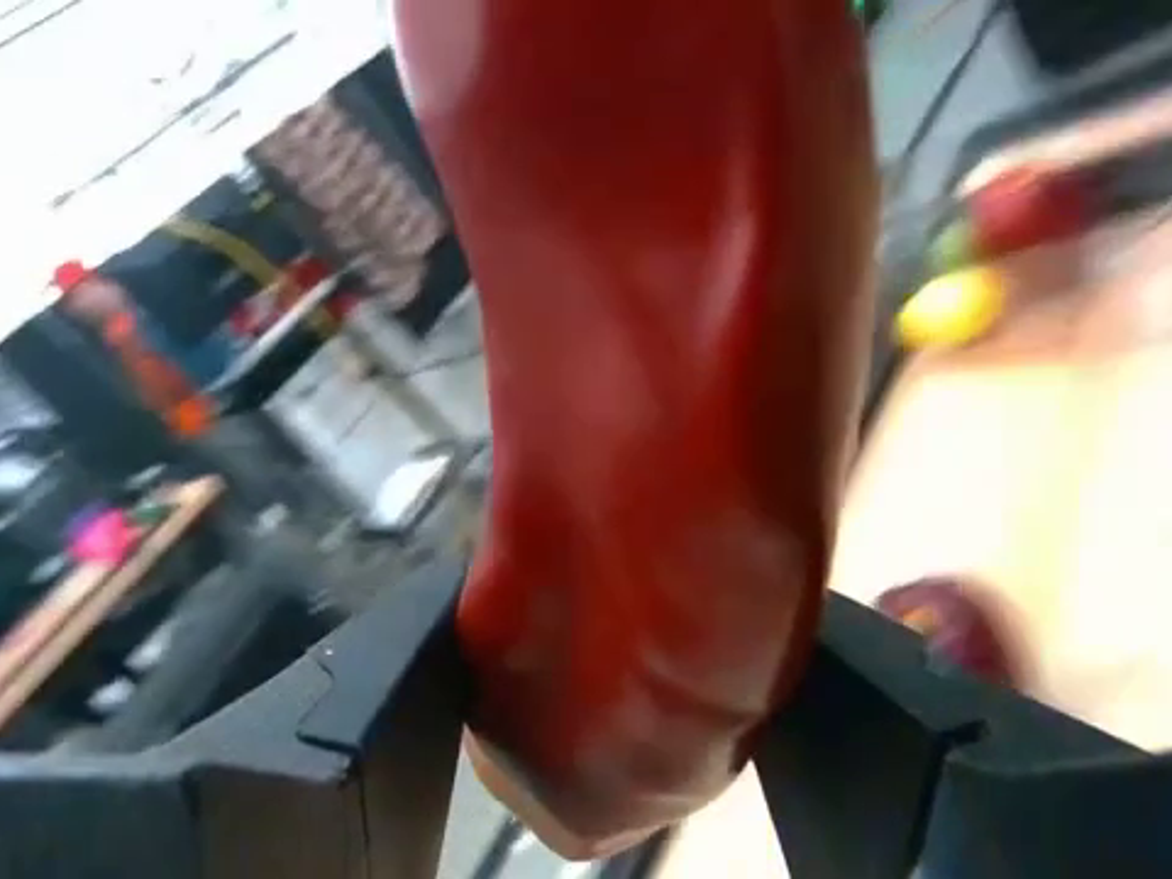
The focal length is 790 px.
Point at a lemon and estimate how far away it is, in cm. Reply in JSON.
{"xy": [953, 308], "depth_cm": 56.7}
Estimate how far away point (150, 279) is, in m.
2.90
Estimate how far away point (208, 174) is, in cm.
323.5
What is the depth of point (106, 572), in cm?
230.0
